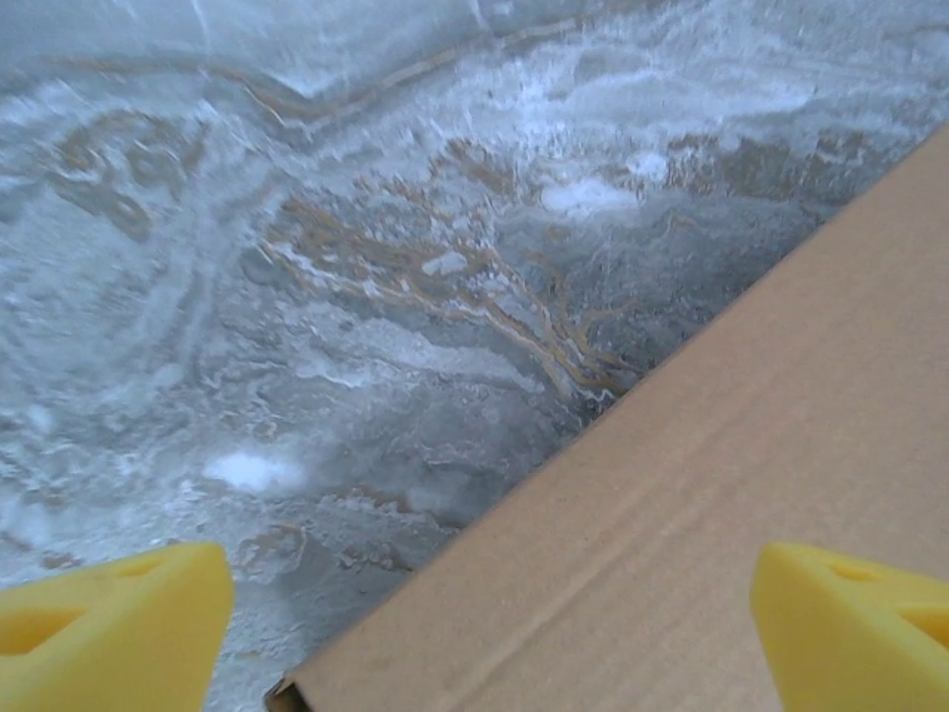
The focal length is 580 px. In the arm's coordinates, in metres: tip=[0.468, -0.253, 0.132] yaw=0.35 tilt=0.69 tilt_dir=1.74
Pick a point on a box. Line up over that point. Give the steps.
Box: pixel (795, 423)
Spot straight below the gripper: (459, 547)
Error right in the picture: about 0.094 m
Error up in the picture: about 0.032 m
Picture right, in the arm's axes = (cos(yaw), sin(yaw)) = (cos(0.35), sin(0.35)) = (0.939, 0.343)
Picture up, in the arm's axes = (-sin(yaw), cos(yaw)) = (-0.343, 0.939)
Move = error right * picture right + error up * picture up = 0.094 * (0.939, 0.343) + 0.032 * (-0.343, 0.939) = (0.077, 0.062) m
Goal = tip + move = (0.468, -0.253) + (0.077, 0.062) = (0.545, -0.191) m
Length of the move = sqrt(0.077^2 + 0.062^2) = 0.099 m
Lined up before the move (within 0.02 m)? 0.099 >= 0.02, so no
